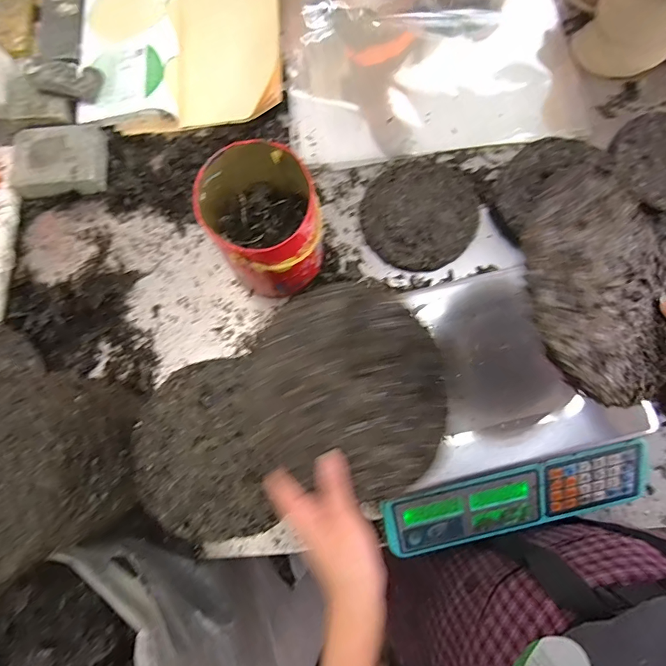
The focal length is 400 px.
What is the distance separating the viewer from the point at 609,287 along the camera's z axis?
1.127 feet

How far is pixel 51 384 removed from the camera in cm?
43.1

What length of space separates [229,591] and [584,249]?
0.62 metres

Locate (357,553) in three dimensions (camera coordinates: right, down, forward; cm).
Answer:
(2.0, 17.6, 31.9)

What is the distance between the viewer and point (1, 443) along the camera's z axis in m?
0.37

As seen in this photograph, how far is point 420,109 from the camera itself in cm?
77.3

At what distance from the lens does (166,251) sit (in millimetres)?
718

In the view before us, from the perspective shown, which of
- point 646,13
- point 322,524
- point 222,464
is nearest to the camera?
point 322,524

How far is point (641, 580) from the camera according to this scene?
330mm

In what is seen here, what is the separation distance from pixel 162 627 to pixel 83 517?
165mm

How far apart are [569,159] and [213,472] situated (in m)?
0.76

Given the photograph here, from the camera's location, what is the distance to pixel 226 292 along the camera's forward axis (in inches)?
27.37

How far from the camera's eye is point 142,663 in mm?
418

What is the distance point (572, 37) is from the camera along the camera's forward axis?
2.602 ft

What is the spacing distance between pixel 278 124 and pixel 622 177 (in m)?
0.64

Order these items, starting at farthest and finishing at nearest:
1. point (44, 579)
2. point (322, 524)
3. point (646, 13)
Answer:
1. point (646, 13)
2. point (44, 579)
3. point (322, 524)

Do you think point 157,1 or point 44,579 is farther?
point 157,1

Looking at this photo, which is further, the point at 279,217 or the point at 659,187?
the point at 659,187

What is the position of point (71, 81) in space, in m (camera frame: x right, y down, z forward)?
(-0.486, -0.466, 0.740)

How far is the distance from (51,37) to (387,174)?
2.406 feet

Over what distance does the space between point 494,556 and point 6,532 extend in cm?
49.3

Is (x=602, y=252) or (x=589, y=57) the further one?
(x=589, y=57)

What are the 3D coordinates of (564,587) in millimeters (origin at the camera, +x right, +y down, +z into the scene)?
(194, 214, 334)
